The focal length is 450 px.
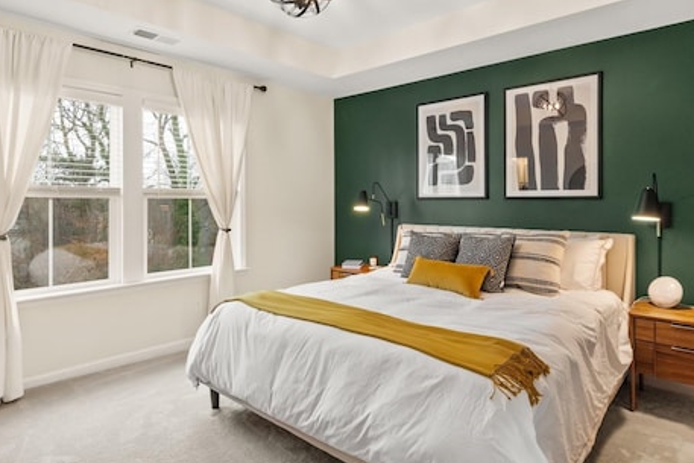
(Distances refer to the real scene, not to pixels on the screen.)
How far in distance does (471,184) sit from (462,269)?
1232 millimetres

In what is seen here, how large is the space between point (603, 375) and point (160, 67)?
12.6ft

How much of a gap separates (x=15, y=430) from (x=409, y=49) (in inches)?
147

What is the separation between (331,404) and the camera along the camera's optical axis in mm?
2017

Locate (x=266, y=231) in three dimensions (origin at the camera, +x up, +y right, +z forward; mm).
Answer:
(7, -812, 4672)

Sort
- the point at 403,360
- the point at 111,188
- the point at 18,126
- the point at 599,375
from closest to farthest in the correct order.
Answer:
the point at 403,360, the point at 599,375, the point at 18,126, the point at 111,188

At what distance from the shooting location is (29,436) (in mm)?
2622

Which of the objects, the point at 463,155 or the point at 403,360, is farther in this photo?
the point at 463,155

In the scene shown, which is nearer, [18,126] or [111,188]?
[18,126]

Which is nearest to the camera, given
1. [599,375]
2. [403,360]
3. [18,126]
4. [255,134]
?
[403,360]

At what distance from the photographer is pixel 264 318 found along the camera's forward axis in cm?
252

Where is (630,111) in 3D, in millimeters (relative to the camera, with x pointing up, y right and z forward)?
(870, 2057, 3168)

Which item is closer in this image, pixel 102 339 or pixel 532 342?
pixel 532 342

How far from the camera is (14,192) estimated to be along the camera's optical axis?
3063 mm

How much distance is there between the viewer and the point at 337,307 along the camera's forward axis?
2563 mm

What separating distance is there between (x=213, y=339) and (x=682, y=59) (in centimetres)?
355

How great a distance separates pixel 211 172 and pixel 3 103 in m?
1.51

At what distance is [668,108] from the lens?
3.01 metres

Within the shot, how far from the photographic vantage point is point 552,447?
1.72m

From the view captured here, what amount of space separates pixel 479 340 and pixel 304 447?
1147 mm

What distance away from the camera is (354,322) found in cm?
226

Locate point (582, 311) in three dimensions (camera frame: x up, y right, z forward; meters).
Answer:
(-0.45, 1.32, 2.51)

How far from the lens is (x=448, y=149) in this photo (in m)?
4.19
